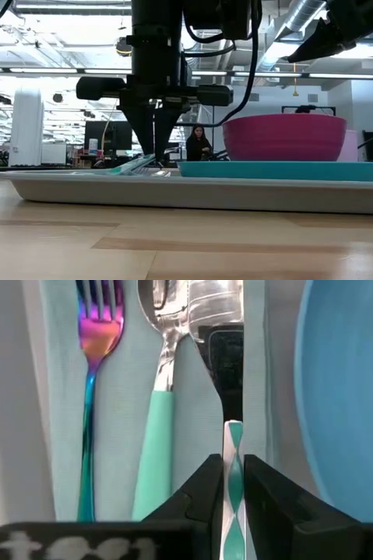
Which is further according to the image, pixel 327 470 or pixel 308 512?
pixel 327 470

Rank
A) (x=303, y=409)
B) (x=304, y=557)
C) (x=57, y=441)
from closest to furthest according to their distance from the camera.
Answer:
(x=304, y=557)
(x=303, y=409)
(x=57, y=441)

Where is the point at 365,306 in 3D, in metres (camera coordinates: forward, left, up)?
(0.120, -0.080, 0.051)

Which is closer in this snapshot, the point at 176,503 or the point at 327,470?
the point at 176,503

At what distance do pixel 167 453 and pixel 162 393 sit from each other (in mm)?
31

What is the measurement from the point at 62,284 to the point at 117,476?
11.0 cm

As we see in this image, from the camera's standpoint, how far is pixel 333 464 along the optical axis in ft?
0.374

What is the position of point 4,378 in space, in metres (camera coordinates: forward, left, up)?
(0.157, 0.096, 0.022)

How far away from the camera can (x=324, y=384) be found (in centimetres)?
11.5

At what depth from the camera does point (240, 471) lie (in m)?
0.103

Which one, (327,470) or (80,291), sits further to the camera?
(80,291)

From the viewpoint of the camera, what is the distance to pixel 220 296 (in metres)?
0.109

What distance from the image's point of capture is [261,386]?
0.453 ft

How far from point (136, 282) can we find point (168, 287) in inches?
0.85

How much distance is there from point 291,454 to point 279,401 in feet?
0.088

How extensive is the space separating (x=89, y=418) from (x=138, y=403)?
29mm

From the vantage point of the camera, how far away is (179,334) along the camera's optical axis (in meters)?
0.144

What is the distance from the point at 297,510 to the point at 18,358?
16.2 centimetres

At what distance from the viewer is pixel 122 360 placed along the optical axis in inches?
6.11

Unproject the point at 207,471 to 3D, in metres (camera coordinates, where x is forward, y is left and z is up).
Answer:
(0.089, -0.007, -0.016)

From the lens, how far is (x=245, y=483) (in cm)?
9.4

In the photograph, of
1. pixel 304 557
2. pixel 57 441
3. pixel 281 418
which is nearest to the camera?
pixel 304 557

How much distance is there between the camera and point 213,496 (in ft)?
0.236
